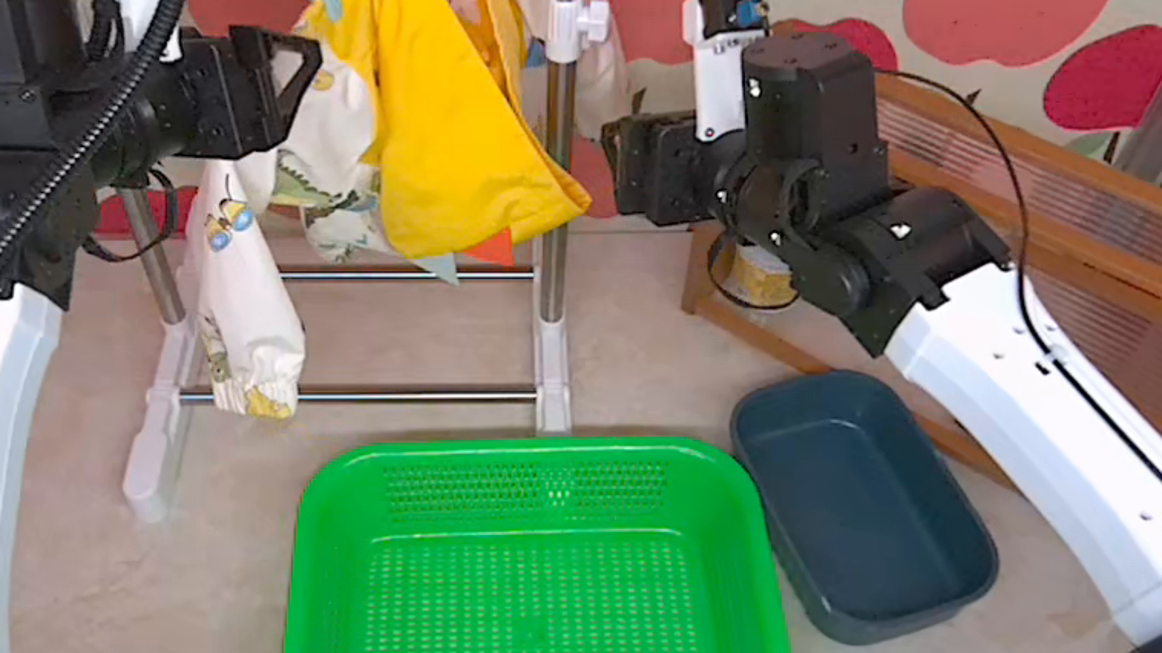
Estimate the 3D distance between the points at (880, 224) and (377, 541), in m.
0.57
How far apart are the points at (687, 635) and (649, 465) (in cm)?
14.5
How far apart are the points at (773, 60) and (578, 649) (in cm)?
53.4
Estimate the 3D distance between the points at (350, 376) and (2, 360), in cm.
67.3
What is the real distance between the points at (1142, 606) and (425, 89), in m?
0.54
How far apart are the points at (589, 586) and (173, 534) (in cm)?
37.5
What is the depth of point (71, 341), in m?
1.15
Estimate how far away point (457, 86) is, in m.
0.79
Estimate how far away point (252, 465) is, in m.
1.05
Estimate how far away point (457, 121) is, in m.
0.80
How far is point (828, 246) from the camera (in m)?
0.58
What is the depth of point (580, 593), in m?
0.96
